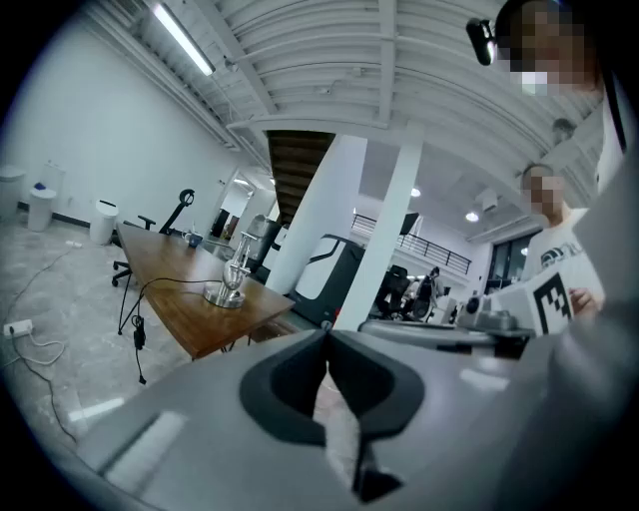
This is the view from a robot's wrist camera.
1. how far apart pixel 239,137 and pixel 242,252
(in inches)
126.4 inches.
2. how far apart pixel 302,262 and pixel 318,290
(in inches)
22.3 inches.
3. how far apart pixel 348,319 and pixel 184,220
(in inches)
143.6 inches.
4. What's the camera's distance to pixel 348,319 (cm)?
108.8 centimetres.
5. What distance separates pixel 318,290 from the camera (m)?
1.589 metres.
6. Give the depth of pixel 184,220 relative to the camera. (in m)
2.484 metres.
